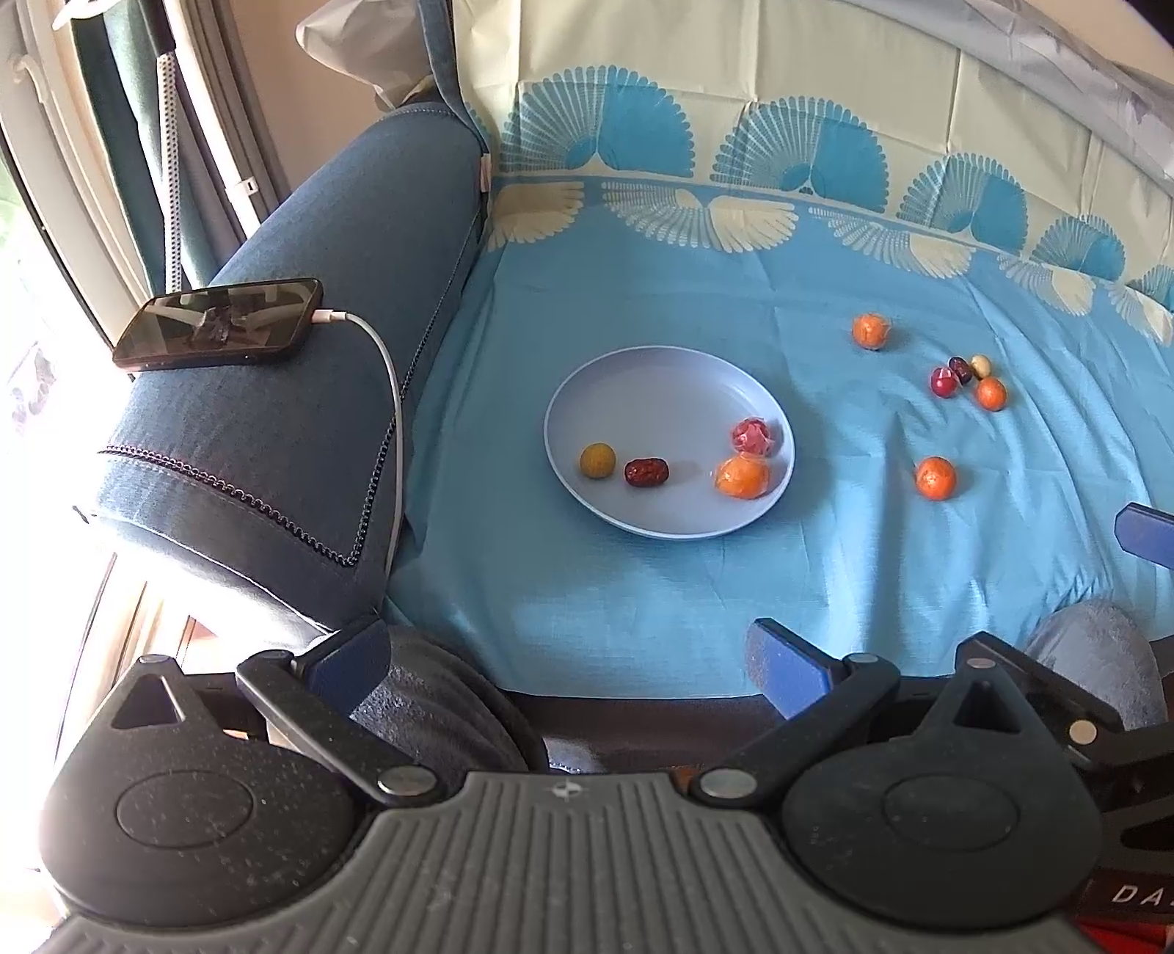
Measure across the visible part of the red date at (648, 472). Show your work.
Actual size ≈ 3.5 cm
Edge pixels: (623, 475), (669, 470)
Apparent size = √((669 − 623)² + (475 − 470)²) = 46 px
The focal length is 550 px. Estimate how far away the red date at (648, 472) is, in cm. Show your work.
Depth = focal length × actual size / apparent size = 550 × 3.5 / 46 = 41.8 cm
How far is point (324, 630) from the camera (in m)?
0.315
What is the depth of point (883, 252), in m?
0.597
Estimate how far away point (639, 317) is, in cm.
52.6
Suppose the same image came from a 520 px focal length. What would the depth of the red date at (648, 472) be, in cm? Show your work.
Depth = focal length × actual size / apparent size = 520 × 3.5 / 46 = 39.6 cm
